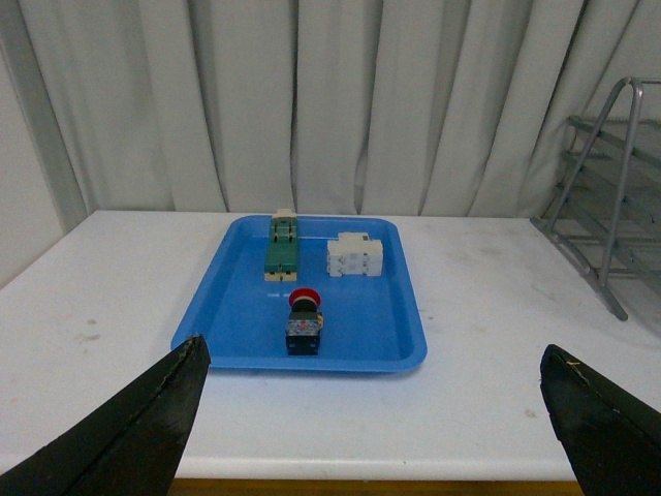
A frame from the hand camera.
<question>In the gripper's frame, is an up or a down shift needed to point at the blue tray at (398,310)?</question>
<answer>Down</answer>
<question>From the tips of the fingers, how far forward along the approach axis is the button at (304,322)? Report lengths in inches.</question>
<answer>11in</answer>
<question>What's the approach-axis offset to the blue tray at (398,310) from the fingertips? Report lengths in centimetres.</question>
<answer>32cm</answer>
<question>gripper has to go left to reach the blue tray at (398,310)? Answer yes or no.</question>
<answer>No</answer>
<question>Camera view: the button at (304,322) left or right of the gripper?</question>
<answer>Left</answer>
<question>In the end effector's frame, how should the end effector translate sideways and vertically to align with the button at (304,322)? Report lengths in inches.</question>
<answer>Left by 1in, then down by 9in</answer>
